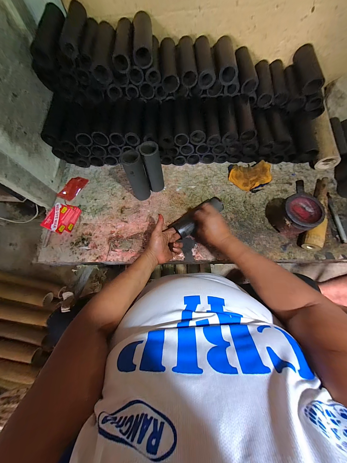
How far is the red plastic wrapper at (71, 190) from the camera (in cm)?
64.8
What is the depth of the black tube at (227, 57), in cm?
55.3
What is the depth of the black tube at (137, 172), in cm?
54.1
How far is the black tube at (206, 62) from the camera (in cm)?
55.6
